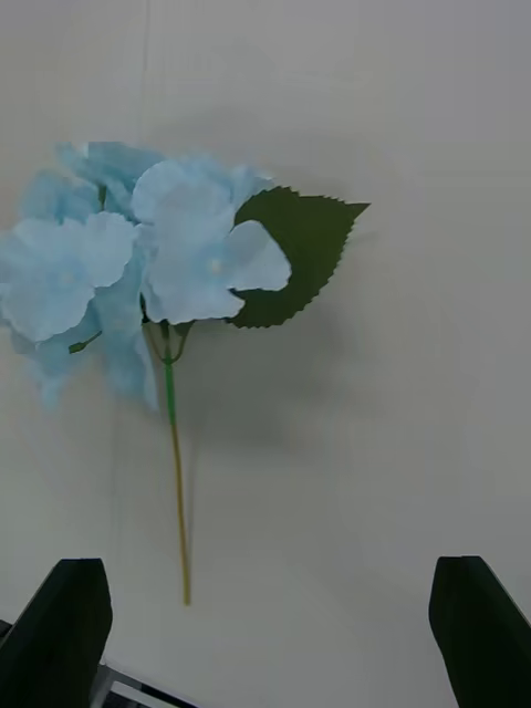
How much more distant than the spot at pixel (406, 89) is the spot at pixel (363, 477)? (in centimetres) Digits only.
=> 3.3
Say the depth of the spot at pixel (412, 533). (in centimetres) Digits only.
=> 24.3
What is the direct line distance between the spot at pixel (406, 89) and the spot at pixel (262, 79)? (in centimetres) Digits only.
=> 7.7
